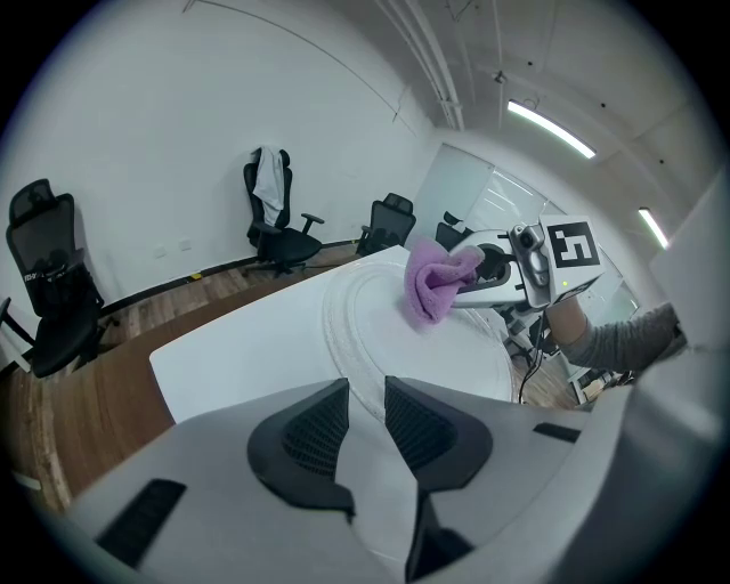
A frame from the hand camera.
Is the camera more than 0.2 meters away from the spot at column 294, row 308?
no
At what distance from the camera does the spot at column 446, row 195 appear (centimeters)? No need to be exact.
about 278 centimeters
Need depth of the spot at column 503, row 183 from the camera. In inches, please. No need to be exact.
about 85 inches
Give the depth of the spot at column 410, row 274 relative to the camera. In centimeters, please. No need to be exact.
about 17 centimeters
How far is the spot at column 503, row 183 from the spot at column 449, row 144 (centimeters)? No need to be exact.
about 121 centimeters
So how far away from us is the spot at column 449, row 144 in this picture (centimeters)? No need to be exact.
about 239 centimeters
